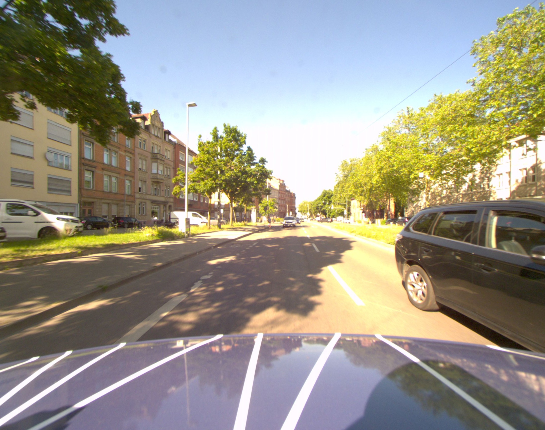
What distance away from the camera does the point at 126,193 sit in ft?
106

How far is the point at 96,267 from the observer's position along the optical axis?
257 inches

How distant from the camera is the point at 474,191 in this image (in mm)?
38451

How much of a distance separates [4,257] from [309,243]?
13658 mm

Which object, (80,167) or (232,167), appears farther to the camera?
(80,167)

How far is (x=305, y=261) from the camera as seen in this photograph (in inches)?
355

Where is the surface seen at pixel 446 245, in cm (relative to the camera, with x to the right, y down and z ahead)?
(235, 42, 326)

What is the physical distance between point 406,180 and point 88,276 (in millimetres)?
41359

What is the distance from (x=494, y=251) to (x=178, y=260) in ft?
27.2

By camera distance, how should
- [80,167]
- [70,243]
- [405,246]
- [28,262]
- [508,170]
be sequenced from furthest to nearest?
[508,170] → [80,167] → [70,243] → [28,262] → [405,246]

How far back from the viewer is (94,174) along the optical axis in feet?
88.1

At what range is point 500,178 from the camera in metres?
34.6

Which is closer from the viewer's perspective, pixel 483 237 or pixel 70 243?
pixel 483 237

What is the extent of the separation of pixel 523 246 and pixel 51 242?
14.1m

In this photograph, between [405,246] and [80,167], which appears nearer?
[405,246]

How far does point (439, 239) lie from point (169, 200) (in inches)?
1780

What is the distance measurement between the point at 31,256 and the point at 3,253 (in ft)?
4.99

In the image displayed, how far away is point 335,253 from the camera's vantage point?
1088 centimetres

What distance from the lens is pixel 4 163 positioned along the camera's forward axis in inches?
710

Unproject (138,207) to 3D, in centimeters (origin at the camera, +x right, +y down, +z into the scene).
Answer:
(-2117, -110, 3476)

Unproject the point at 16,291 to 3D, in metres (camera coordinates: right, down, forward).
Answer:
(-5.33, 1.59, 4.43)

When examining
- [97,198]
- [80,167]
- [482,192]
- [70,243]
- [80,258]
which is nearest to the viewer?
[80,258]

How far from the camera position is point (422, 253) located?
12.2 feet
